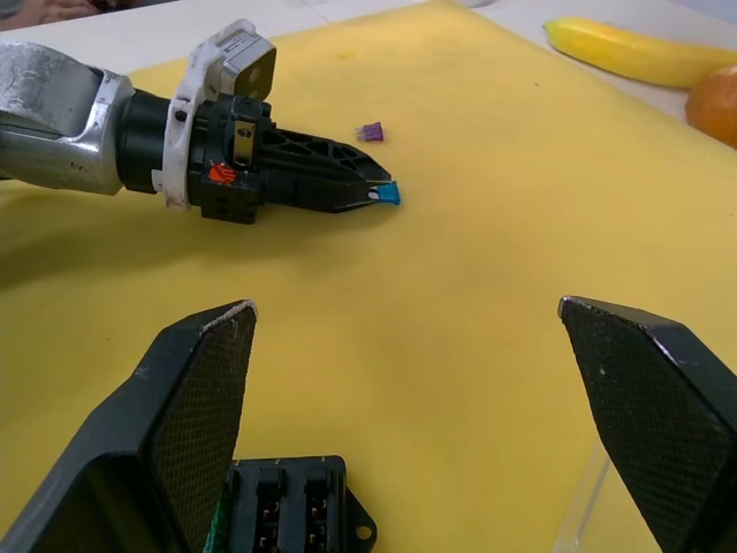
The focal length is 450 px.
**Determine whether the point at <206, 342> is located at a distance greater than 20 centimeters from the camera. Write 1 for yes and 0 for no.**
0

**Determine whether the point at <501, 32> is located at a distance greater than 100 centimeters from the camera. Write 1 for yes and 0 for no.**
0

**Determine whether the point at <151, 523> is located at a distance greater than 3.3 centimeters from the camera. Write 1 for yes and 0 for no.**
1

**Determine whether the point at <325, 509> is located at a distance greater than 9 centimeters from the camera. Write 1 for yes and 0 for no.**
1

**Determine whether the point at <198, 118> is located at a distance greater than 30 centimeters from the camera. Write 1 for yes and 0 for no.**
0

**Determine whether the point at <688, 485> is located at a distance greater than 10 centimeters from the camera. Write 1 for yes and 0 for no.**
0

